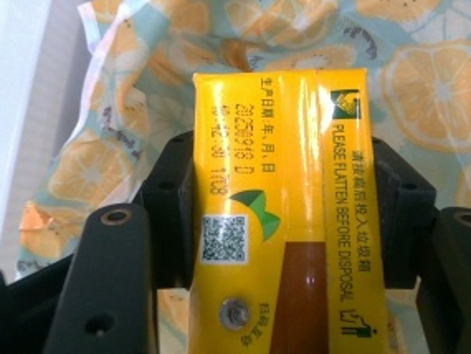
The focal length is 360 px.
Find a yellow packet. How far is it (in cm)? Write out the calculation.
Location: (286, 310)
Edge pixels: (195, 218), (377, 218)
Apparent size = 377 - 195 = 182 px
Actual size ~ 4.4 cm
Depth = focal length * actual size / apparent size = 360 * 4.4 / 182 = 8.7 cm
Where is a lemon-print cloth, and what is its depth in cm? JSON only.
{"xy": [387, 22], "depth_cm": 16.9}
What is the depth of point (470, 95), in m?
0.145
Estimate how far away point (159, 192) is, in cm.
7.9
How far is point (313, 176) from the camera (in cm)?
8.9
